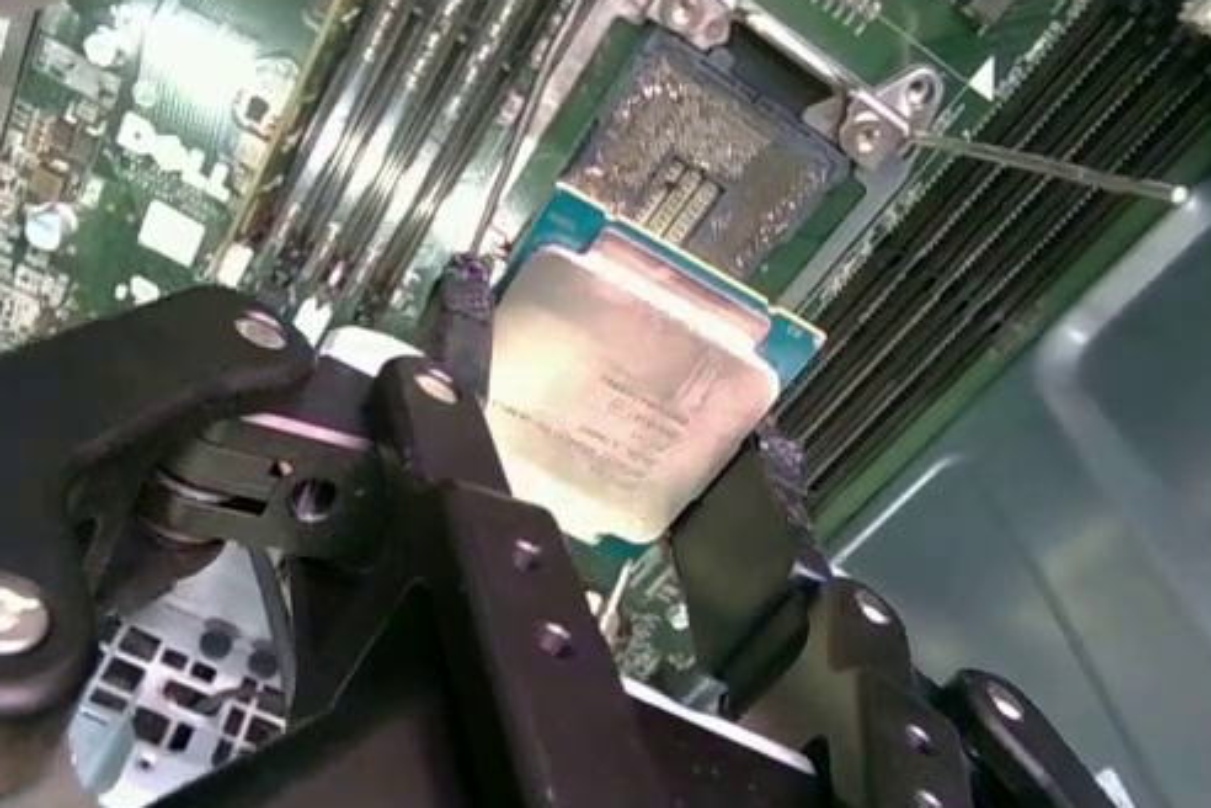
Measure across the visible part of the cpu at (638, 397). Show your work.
True span: about 4.3 cm
Edge pixels: (492, 310), (730, 453)
Span in the image = sqrt((730 - 492)^2 + (453 - 310)^2) = 278 px
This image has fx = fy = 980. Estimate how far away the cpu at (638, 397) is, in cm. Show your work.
Depth = focal length * true span / span in the image = 980 * 4.3 / 278 = 15.2 cm
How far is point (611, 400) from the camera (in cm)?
14.4
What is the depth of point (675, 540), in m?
0.158
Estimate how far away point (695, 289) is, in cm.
14.0
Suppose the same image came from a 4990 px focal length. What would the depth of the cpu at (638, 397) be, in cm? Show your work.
Depth = focal length * true span / span in the image = 4990 * 4.3 / 278 = 77.2 cm
